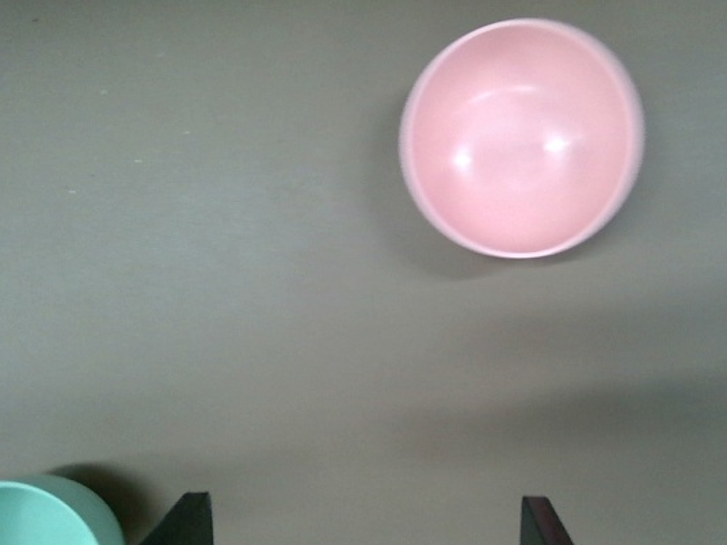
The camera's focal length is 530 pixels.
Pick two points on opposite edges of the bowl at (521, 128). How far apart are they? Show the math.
Physical size ≈ 13.6 cm
Edge pixels: (521, 19), (521, 256)
Size in pixels = 256 - 19 = 237 px
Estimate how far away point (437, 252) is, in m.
0.370
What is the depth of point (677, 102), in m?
0.345
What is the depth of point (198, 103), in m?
0.373
